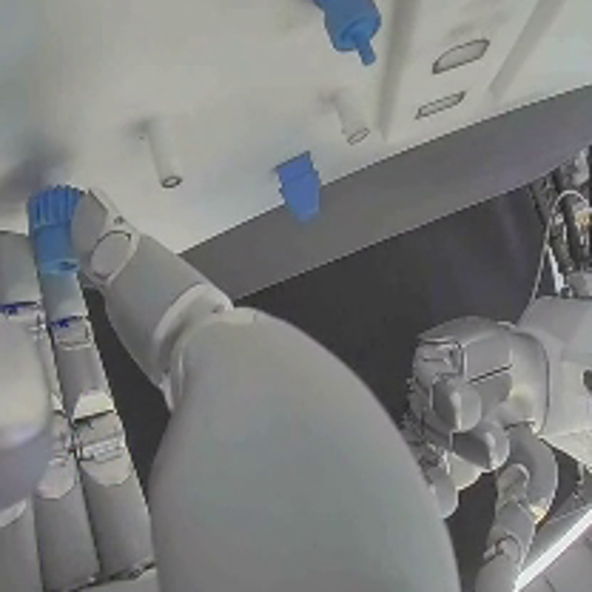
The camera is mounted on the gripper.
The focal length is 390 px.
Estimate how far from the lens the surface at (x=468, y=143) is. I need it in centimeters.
~28.6 cm
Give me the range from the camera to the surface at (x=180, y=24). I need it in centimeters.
~8.5 cm
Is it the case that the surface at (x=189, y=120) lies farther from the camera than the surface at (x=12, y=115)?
yep
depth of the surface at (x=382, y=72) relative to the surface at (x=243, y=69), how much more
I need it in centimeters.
~3.4 cm
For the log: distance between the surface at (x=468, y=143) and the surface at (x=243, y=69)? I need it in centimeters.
~23.0 cm
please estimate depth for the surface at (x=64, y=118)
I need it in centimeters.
~9.2 cm
